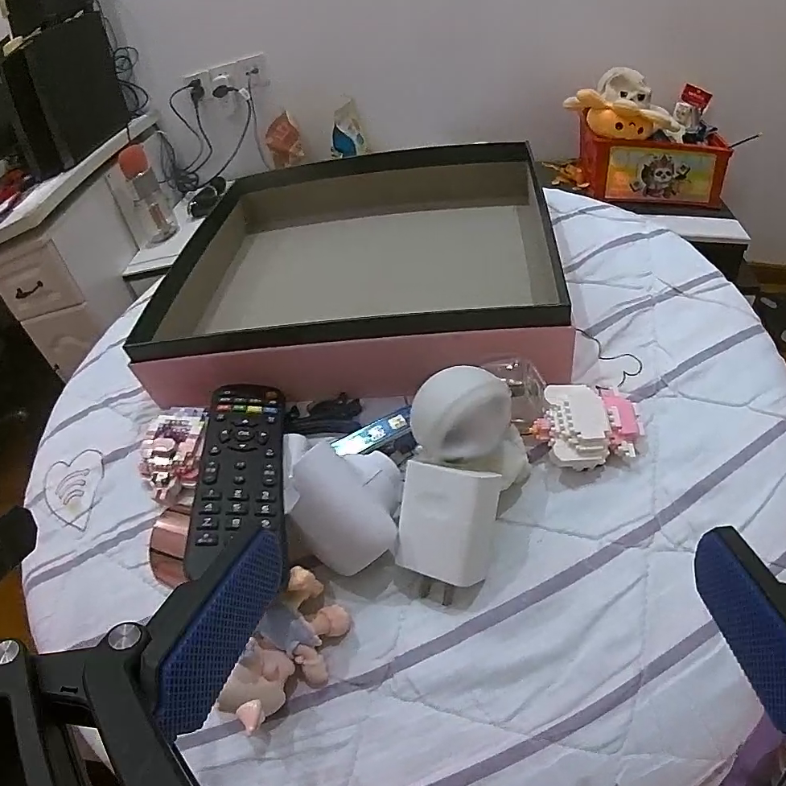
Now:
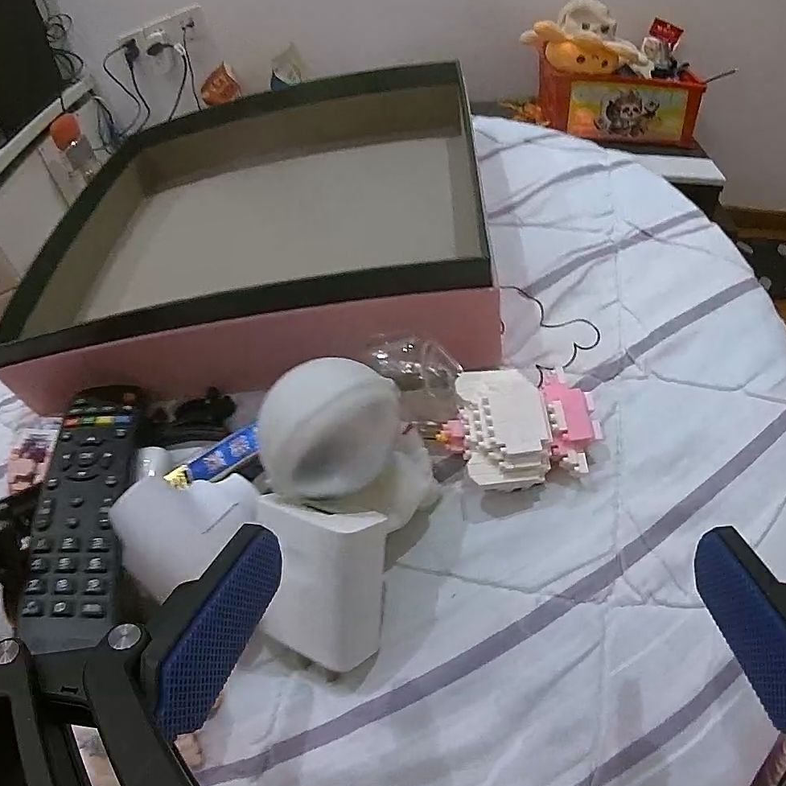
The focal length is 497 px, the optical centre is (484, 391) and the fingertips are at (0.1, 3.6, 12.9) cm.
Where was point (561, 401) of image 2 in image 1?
[617, 407]
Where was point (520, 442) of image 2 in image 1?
[591, 431]
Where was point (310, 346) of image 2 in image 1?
[429, 363]
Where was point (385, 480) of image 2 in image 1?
[496, 456]
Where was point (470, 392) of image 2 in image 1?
[554, 398]
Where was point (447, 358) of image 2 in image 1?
[538, 375]
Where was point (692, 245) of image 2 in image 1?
[712, 299]
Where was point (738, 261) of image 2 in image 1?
[747, 311]
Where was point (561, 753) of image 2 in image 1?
[615, 658]
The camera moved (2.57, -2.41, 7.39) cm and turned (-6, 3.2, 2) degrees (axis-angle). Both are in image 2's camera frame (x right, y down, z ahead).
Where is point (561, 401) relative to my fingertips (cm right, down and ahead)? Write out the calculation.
In image 1: (617, 407)
Lens distortion: small
Corrected for the turn = (617, 407) rotated by (6, -3.2, -2) degrees = (588, 351)
Disparity in y = 351 - 401 = -50 px
Pixels from centre = 351 - 391 = -40 px
Depth = (focal length * move down - pixels from centre * move ahead) / disparity = (497 * (-2.41) - (-40) * 7.39) / (-50) = (-1197.77 - (-295.6)) / (-50) = -902.17 / (-50) = 18.0 cm
Right of the camera = (x - centre x) * depth / focal length = (561 - 484) * 18.0 / 497 = 2.8 cm
Down from the camera = (y - centre y) * depth / focal length = (401 - 391) * 18.0 / 497 = 0.4 cm
Offset = (right, down, depth) - fingertips = (2.8, 0.4, 18.0) - (0.1, 3.6, 12.9) = (2.7, -3.2, 5.1) cm
Between the fingers? no
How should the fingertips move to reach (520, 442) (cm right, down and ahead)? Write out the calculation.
In image 1: (591, 431)
Lens distortion: small
Corrected for the turn = (591, 431) rotated by (6, -3.2, -2) degrees = (562, 375)
Disparity in y = 375 - 442 = -67 px
Pixels from centre = 375 - 391 = -16 px
Depth = (focal length * move down - pixels from centre * move ahead) / disparity = (497 * (-2.41) - (-16) * 7.39) / (-67) = (-1197.77 - (-118.24)) / (-67) = -1079.53 / (-67) = 16.1 cm
Right of the camera = (x - centre x) * depth / focal length = (520 - 484) * 16.1 / 497 = 1.2 cm
Down from the camera = (y - centre y) * depth / focal length = (442 - 391) * 16.1 / 497 = 1.7 cm
Offset = (right, down, depth) - fingertips = (1.2, 1.7, 16.1) - (0.1, 3.6, 12.9) = (1.1, -1.9, 3.2) cm
Between the fingers? no
